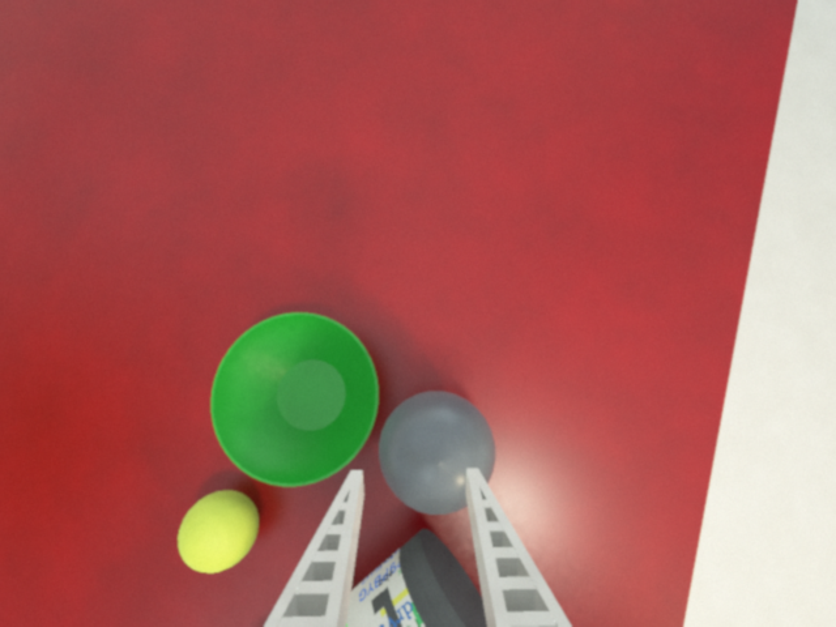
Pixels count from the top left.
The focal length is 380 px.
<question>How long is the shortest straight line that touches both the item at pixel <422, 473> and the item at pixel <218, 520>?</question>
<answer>85 millimetres</answer>
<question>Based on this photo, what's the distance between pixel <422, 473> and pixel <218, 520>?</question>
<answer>123 millimetres</answer>
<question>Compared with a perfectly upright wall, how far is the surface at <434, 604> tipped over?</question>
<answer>66°</answer>
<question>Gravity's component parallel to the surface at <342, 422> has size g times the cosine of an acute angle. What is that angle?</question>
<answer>46°</answer>
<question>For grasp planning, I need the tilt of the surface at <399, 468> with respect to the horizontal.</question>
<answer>38°</answer>
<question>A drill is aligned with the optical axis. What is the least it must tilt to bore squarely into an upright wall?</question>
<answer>79°</answer>
